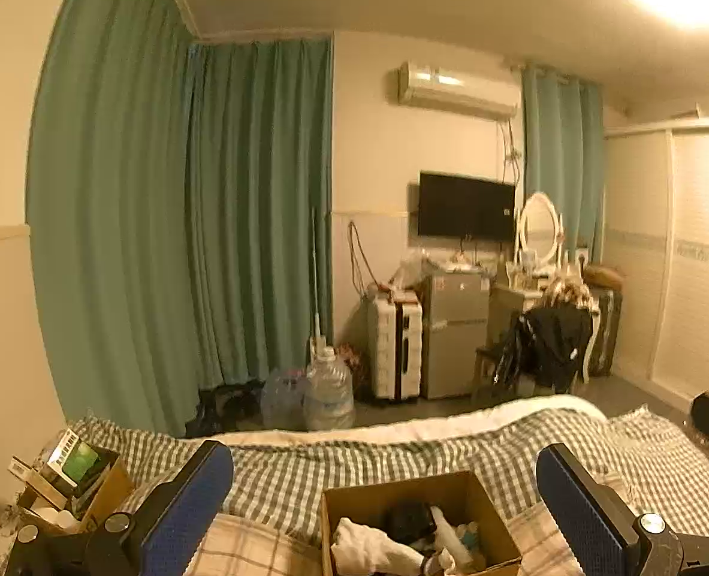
[request] What's the depth of the surface at (x=268, y=130) in this frame?
[reply] 7.3 feet
[request] Which is closer to the camera if you compare the surface at (x=215, y=467) and the surface at (x=150, y=259)?
[reply] The surface at (x=215, y=467)
[request] what depth is the surface at (x=591, y=183) at
[reply] 8.2 feet
[request] What is the depth separation between the surface at (x=380, y=406) and the surface at (x=330, y=340), the farther of the two?
[reply] 1.2 feet
[request] Measure the surface at (x=591, y=183) to the surface at (x=150, y=259), straight line.
[reply] 10.2 feet
